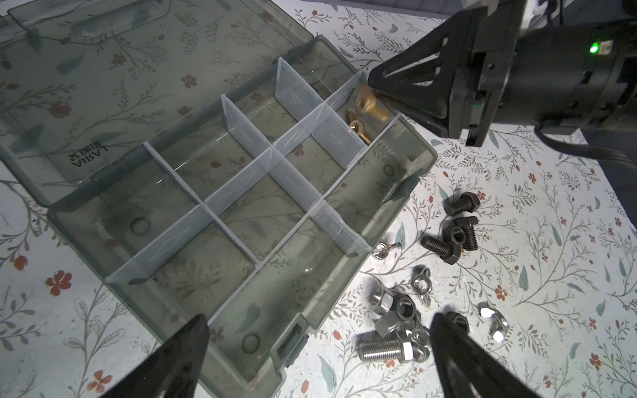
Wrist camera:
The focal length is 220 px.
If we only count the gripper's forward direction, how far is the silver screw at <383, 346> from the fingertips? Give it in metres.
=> 0.070 metres.
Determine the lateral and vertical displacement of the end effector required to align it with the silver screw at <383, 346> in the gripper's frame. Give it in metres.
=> You'd move 0.063 metres right and 0.129 metres down.
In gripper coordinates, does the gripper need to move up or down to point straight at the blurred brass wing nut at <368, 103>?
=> Move up.
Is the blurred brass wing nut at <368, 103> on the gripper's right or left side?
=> I'm going with right.
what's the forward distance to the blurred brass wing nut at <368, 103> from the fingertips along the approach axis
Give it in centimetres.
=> I'd say 18.7 centimetres.
